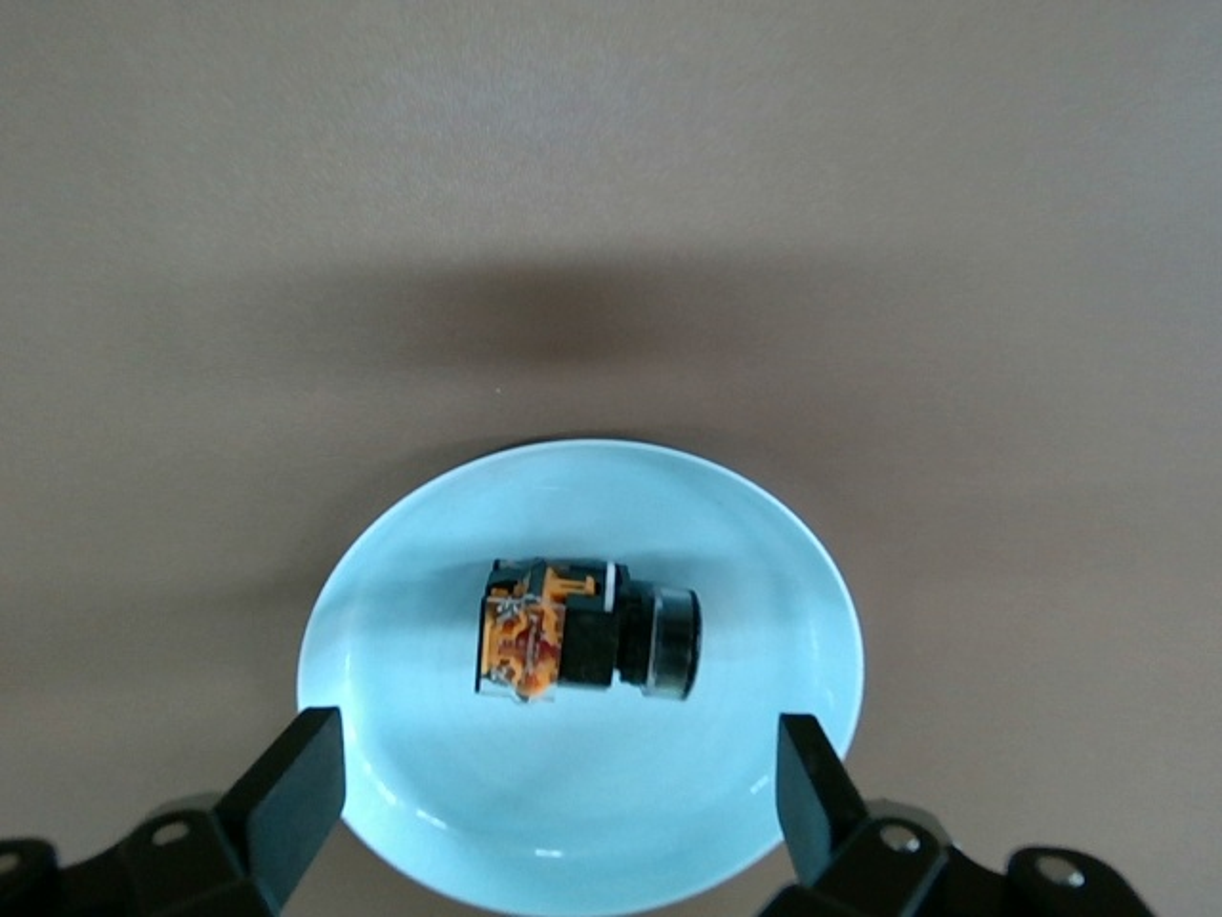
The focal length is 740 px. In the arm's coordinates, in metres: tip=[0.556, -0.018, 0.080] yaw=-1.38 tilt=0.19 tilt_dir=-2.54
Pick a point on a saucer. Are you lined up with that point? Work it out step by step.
Saucer: at (764, 554)
Spot straight below the gripper: (562, 610)
Error right in the image ≈ 0.068 m
Error up in the image ≈ 0.003 m
Image right, in the arm's axes = (cos(yaw), sin(yaw)) = (cos(-1.38), sin(-1.38)) = (0.190, -0.982)
Image up, in the arm's axes = (-sin(yaw), cos(yaw)) = (0.982, 0.190)
Move = error right × image right + error up × image up = 0.068 × (0.190, -0.982) + 0.003 × (0.982, 0.190) = (0.016, -0.066) m
Goal = tip + move = (0.556, -0.018) + (0.016, -0.066) = (0.572, -0.084) m
Distance to move = √(0.016² + (-0.066)²) = 0.068 m
Lined up (within 0.02 m)? 0.068 ≥ 0.02, so no
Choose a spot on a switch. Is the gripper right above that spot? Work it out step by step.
Switch: at (583, 631)
Spot straight below the gripper: (562, 610)
Error right in the image ≈ 0.006 m
Error up in the image ≈ -0.006 m
Image right, in the arm's axes = (cos(yaw), sin(yaw)) = (cos(-1.38), sin(-1.38)) = (0.190, -0.982)
Image up, in the arm's axes = (-sin(yaw), cos(yaw)) = (0.982, 0.190)
Move = error right × image right + error up × image up = 0.006 × (0.190, -0.982) + (-0.006) × (0.982, 0.190) = (-0.005, -0.007) m
Goal = tip + move = (0.556, -0.018) + (-0.005, -0.007) = (0.551, -0.025) m
Distance to move = √((-0.005)² + (-0.007)²) = 0.009 m
Lined up (within 0.02 m)? 0.009 < 0.02, so yes
